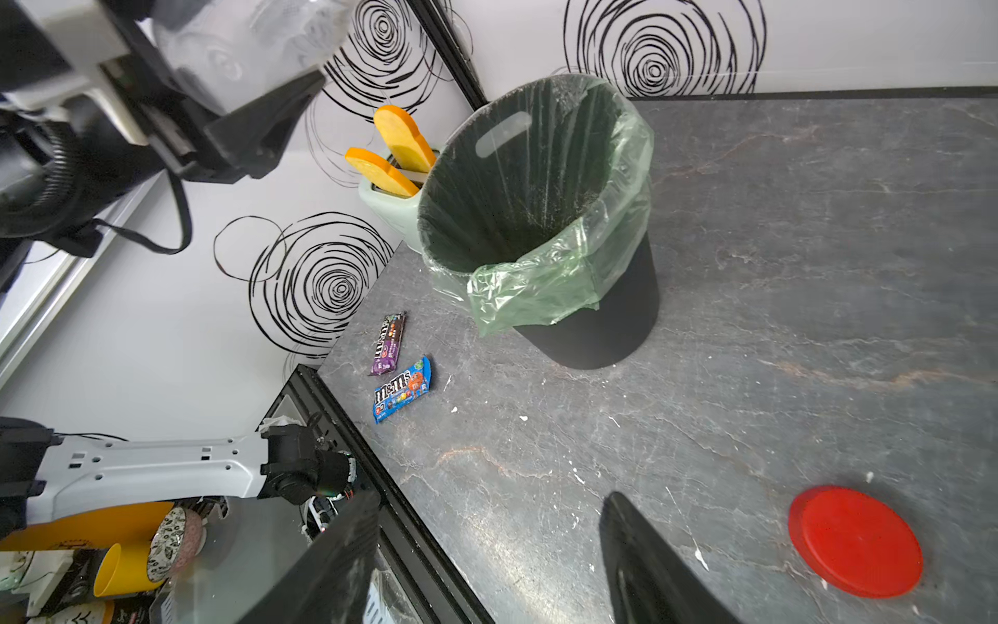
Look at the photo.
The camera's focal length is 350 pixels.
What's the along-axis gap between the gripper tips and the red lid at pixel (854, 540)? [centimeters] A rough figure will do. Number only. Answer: 10
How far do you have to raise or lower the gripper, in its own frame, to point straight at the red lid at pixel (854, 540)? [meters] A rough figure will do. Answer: 0.17 down
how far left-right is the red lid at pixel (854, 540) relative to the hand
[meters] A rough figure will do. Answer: 0.27 to the right
